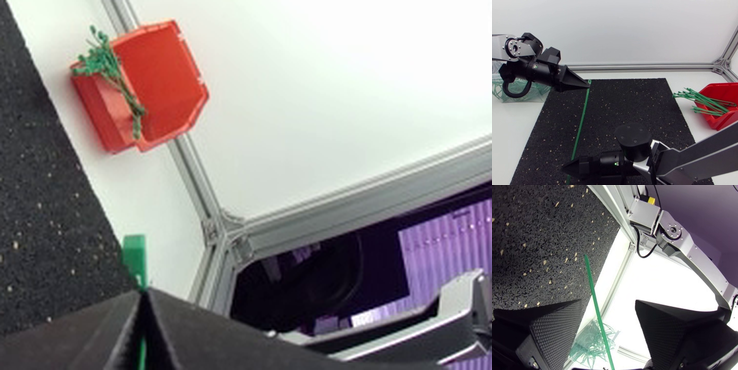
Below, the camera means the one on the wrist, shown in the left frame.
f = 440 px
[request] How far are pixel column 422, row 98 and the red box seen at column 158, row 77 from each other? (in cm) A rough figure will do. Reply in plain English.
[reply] distance from pixel column 422, row 98 to the red box seen at column 158, row 77 is roughly 51 centimetres
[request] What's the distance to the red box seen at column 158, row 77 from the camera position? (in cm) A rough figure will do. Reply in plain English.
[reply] The red box seen at column 158, row 77 lies at roughly 71 centimetres from the camera.
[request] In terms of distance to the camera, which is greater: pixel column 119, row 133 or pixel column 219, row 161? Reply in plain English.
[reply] Given pixel column 119, row 133 and pixel column 219, row 161, the farther one from the lens is pixel column 219, row 161.
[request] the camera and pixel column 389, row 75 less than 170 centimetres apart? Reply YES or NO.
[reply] YES
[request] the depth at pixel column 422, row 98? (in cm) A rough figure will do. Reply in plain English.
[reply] The estimated depth of pixel column 422, row 98 from the camera is 82 centimetres.
